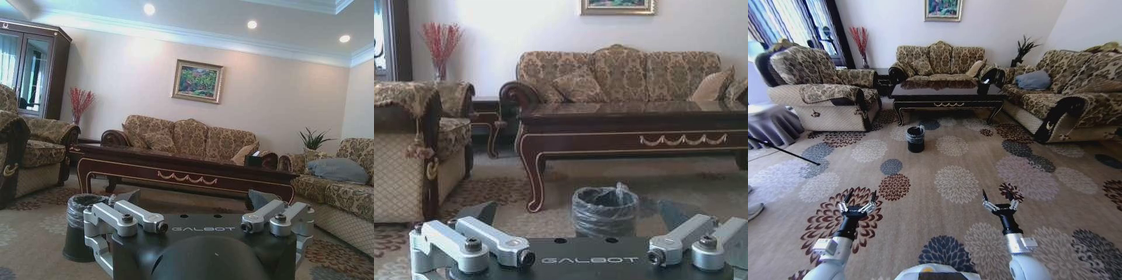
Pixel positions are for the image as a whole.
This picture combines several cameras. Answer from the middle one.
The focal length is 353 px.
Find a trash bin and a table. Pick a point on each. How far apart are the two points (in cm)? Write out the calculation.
Trash bin: pixel (605, 210), depth ≈ 112.8 cm
Table: pixel (676, 139), depth ≈ 179.0 cm
Offset across the image ≈ 49.0 cm
Depth offset = 179.0 - 112.8 = 66.2 cm
Distance = √(offset across the image² + depth offset²) = √(49.0² + 66.2²) = 82.4 cm
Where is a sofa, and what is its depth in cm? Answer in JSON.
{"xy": [621, 78], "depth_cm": 349.1}
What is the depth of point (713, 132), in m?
1.793
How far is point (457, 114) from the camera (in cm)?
221.7
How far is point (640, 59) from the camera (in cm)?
353.9
